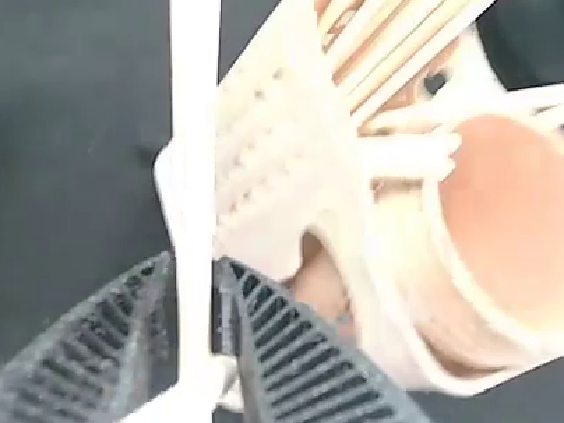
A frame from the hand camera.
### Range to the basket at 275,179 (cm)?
Maybe 25.4 centimeters.

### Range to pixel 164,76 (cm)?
Maybe 35.2 centimeters.

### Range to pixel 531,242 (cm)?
Maybe 24.3 centimeters.

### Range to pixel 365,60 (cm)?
Maybe 25.3 centimeters.

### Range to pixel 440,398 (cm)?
Maybe 36.9 centimeters.

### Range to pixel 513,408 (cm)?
Maybe 38.9 centimeters.

